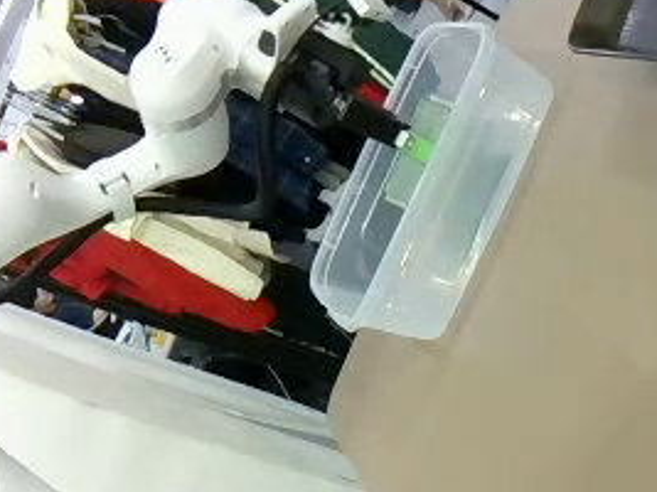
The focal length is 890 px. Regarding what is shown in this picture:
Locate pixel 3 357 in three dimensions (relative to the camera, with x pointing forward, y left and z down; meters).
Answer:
(1.464, 0.564, 0.185)

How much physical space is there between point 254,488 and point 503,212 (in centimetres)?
88.7

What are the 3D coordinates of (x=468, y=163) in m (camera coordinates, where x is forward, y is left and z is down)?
(0.829, -0.131, -0.078)

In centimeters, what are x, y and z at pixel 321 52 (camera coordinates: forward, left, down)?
(93.1, 1.1, -20.4)

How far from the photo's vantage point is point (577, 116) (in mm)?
802

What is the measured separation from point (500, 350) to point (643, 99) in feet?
0.830

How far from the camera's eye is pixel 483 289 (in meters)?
0.848

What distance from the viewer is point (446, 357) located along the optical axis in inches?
34.14

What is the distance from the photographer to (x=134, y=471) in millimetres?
1498

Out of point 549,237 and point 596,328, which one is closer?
point 596,328

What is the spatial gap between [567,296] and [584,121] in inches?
7.00

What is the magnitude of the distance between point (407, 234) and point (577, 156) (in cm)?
17.2

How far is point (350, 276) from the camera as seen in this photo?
102.9 centimetres

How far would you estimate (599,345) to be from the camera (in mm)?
646

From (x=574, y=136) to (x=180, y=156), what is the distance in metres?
0.404

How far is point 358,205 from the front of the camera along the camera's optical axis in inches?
40.27

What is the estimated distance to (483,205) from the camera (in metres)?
0.852

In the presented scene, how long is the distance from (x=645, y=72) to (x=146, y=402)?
1.084m

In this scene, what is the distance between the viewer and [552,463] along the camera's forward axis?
0.647m
